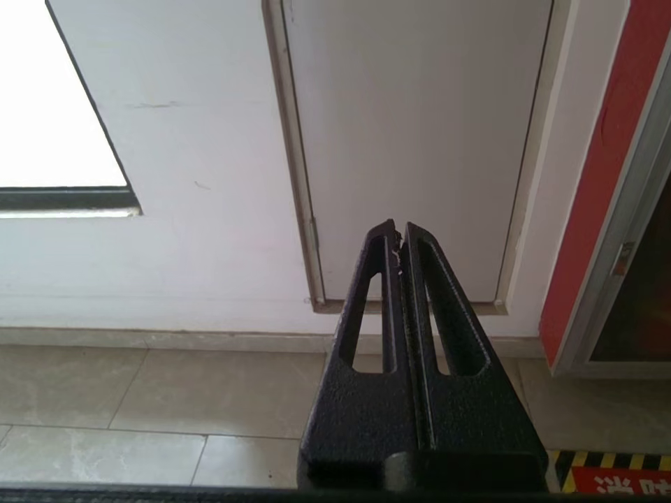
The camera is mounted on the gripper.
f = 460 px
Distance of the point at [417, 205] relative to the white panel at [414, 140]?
17.3 centimetres
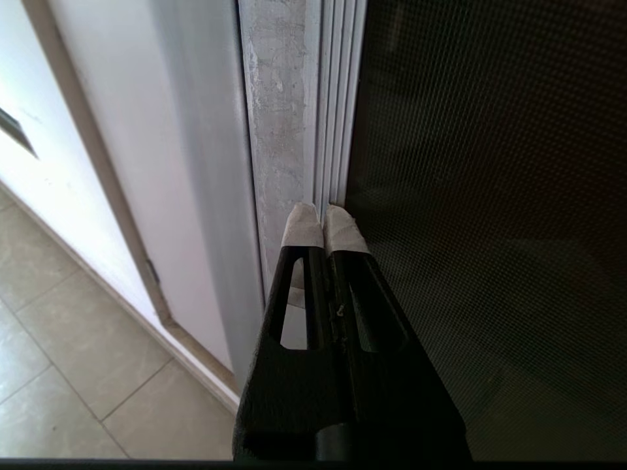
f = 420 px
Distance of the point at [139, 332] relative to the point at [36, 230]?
68.4 centimetres
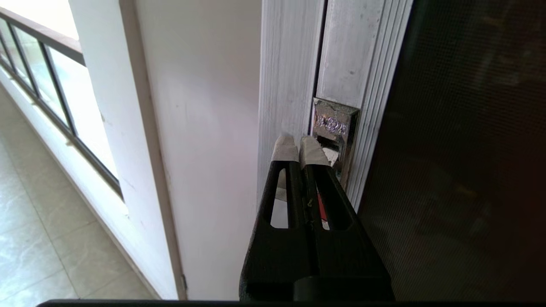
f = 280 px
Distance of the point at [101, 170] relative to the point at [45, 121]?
106.3 centimetres
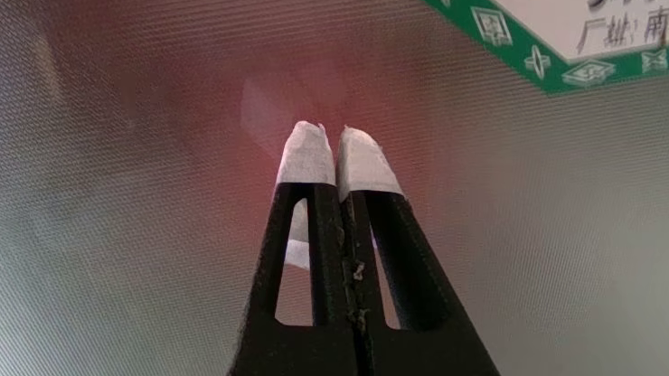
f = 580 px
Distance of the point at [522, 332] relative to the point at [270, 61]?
20.8 centimetres
